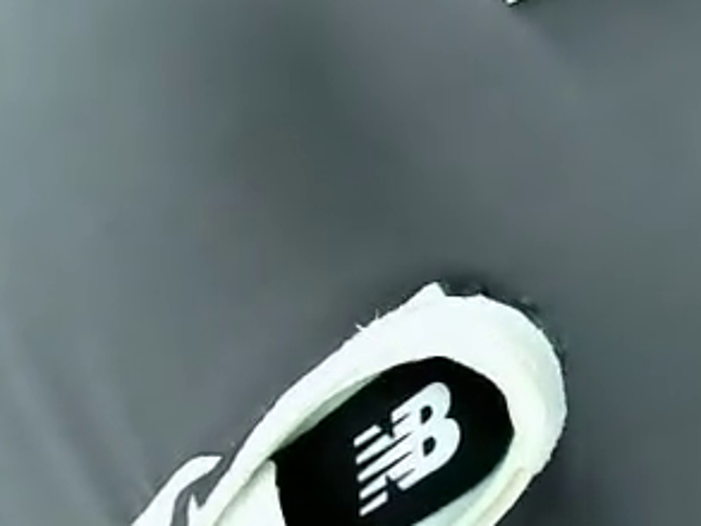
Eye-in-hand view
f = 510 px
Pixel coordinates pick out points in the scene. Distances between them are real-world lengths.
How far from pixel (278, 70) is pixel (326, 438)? around 20.1 cm
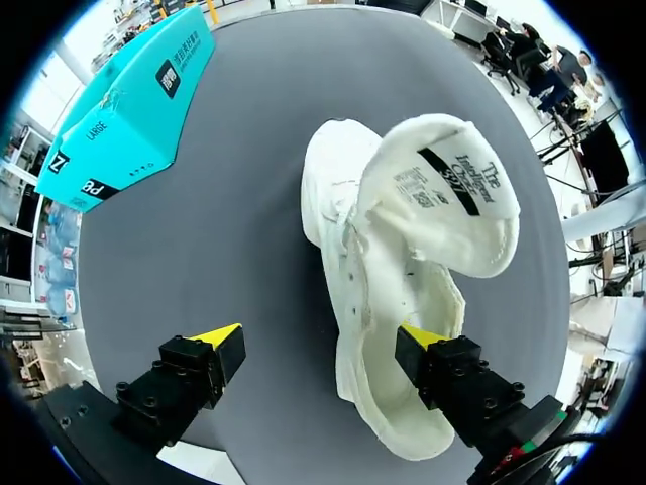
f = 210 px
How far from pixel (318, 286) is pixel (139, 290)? around 23.5 cm
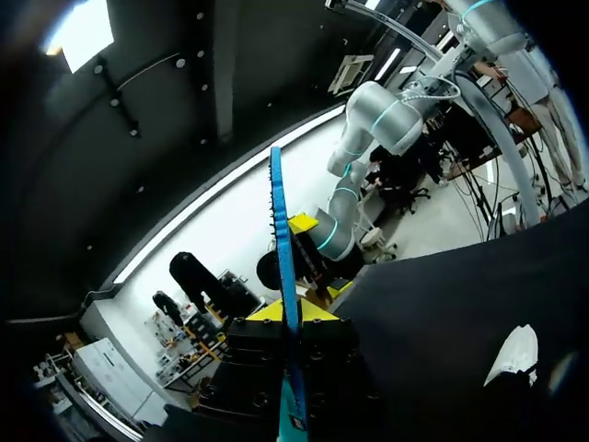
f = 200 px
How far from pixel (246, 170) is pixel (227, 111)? around 111.9 cm
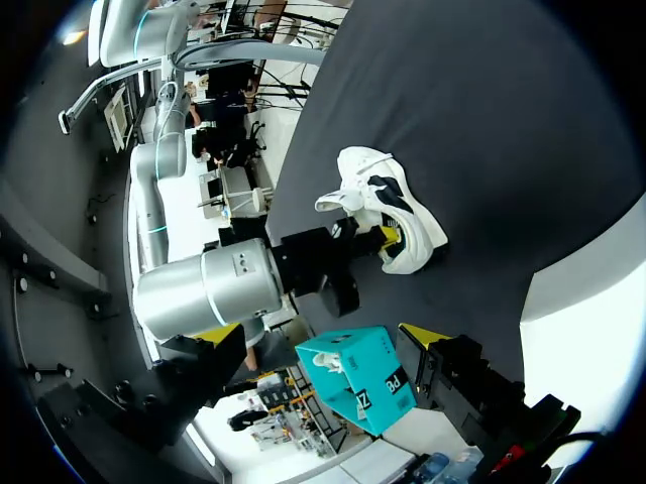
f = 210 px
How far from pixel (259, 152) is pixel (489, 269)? around 374.8 cm
